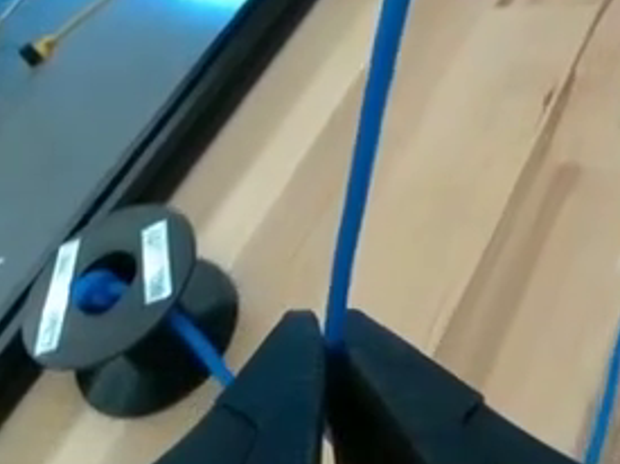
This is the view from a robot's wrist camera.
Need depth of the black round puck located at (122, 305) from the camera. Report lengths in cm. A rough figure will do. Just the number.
23

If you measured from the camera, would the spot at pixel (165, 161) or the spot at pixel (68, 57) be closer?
spot at pixel (165, 161)

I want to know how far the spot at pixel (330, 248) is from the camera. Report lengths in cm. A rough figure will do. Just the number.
26

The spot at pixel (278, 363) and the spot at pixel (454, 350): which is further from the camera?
spot at pixel (454, 350)

